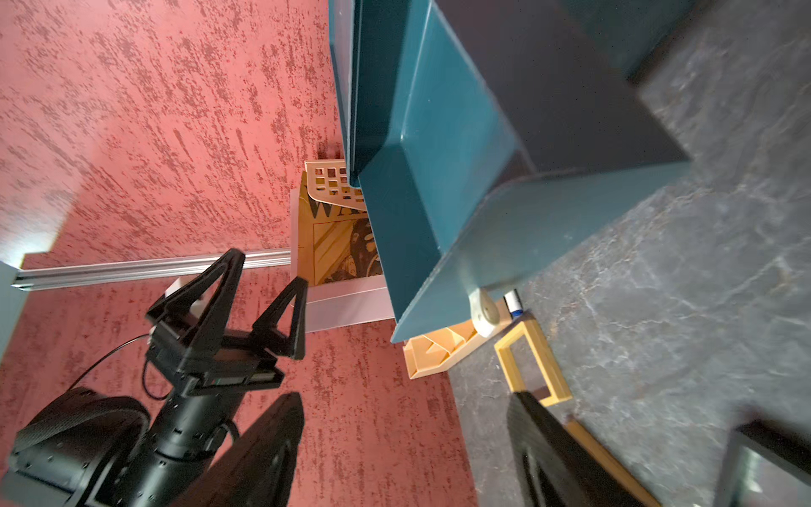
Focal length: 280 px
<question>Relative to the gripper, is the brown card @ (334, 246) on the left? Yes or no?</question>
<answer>yes</answer>
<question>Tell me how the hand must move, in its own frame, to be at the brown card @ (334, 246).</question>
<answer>left: 10.9 cm, down: 11.2 cm, forward: 34.7 cm</answer>
